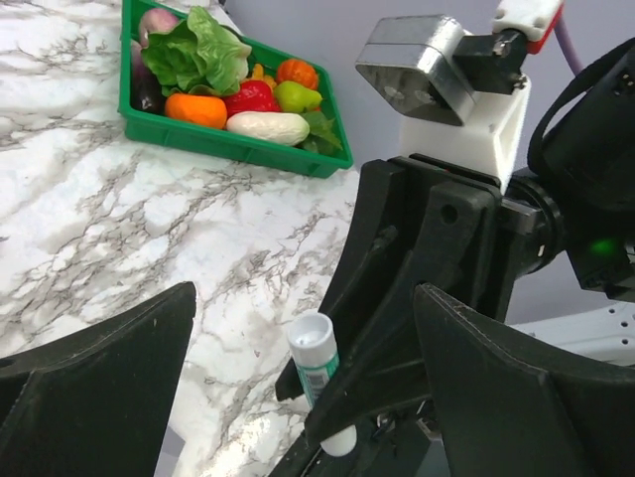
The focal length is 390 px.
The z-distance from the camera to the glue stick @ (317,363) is 16.2 centimetres.
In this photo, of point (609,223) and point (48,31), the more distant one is point (48,31).
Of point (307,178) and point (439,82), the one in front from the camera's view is point (439,82).
